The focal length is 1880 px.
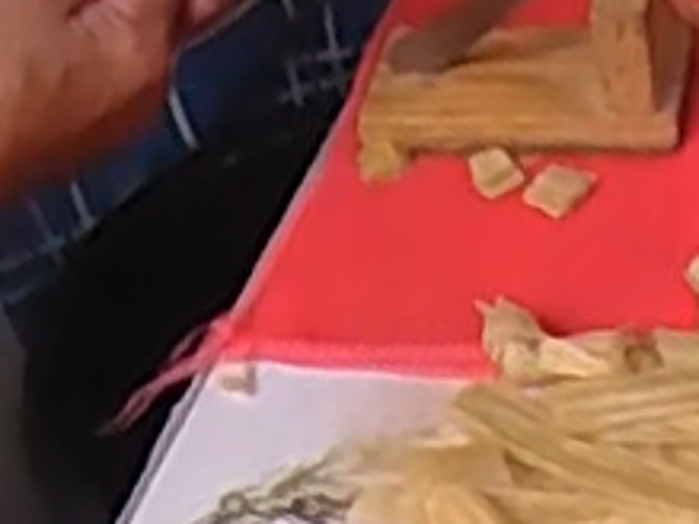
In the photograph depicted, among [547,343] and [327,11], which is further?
[327,11]

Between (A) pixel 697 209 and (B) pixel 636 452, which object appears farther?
(A) pixel 697 209

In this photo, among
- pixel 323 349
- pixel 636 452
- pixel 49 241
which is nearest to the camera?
pixel 636 452

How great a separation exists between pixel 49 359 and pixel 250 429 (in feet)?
1.189

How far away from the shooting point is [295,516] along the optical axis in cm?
54.1

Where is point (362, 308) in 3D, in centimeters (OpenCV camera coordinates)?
(0.4, 1.5, 59.8)

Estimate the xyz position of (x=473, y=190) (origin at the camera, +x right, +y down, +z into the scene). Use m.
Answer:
(0.042, -0.024, 0.635)

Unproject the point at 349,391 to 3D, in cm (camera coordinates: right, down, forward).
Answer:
(0.0, 4.0, 57.9)

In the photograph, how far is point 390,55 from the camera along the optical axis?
2.215 ft

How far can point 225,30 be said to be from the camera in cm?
90.8

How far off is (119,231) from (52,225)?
3.1cm

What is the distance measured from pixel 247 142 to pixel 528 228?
1.107 ft

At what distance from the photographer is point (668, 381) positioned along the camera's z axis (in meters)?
0.529

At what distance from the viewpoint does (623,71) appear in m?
0.618

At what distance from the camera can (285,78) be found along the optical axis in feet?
3.047

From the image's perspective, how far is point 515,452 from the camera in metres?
0.527

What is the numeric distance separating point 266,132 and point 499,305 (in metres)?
0.388

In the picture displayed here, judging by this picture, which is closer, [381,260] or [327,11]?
[381,260]

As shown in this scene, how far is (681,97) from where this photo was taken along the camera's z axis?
648mm

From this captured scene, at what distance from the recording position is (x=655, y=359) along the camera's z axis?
1.771 ft

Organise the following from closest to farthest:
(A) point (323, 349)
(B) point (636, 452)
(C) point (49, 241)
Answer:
(B) point (636, 452)
(A) point (323, 349)
(C) point (49, 241)

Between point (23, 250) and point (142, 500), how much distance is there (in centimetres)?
36.7

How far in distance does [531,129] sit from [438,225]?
0.058m
